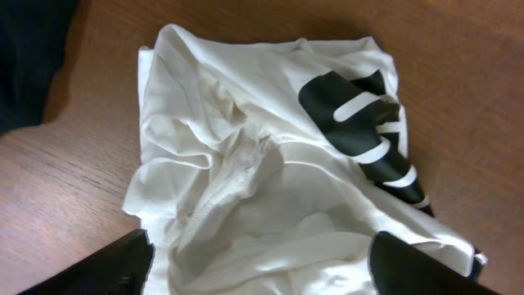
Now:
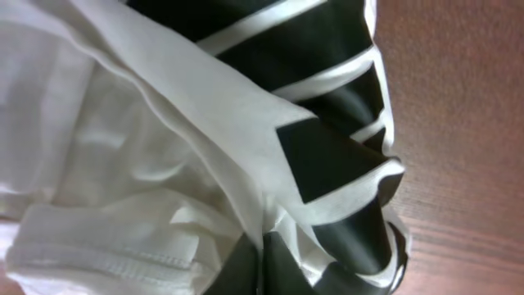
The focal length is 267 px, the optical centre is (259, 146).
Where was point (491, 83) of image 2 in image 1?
[482, 237]
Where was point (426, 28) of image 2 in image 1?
[430, 190]
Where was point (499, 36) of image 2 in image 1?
[485, 207]
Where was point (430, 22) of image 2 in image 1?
[433, 187]
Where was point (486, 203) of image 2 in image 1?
out of view
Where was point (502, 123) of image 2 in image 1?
[493, 271]
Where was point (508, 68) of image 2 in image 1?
[495, 230]
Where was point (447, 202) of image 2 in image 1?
out of view
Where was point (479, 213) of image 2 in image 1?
out of view
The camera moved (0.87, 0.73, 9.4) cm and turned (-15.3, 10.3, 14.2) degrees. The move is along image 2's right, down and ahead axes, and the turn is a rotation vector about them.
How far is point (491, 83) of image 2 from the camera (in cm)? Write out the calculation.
Same point in image 1: (482, 237)
Lens distortion: small
Corrected for the turn = (482, 237) rotated by (15.3, -10.3, -14.2) degrees = (411, 114)
Shift in x = 411 - 491 = -80 px
Pixels from centre = 411 - 259 = 152 px
Depth = (focal length * move right - pixels from centre * move ahead) / shift = (267 * 0.87 - 152 * 9.4) / (-80) = (232.29 - 1428.8) / (-80) = -1196.51 / (-80) = 15.0 cm
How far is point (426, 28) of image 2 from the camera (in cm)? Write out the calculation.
Same point in image 1: (430, 190)
Lens distortion: small
Corrected for the turn = (430, 190) rotated by (15.3, -10.3, -14.2) degrees = (367, 84)
Shift in x = 367 - 426 = -59 px
Pixels from centre = 367 - 259 = 108 px
Depth = (focal length * move right - pixels from centre * move ahead) / shift = (267 * 0.87 - 108 * 9.4) / (-59) = (232.29 - 1015.2) / (-59) = -782.91 / (-59) = 13.3 cm
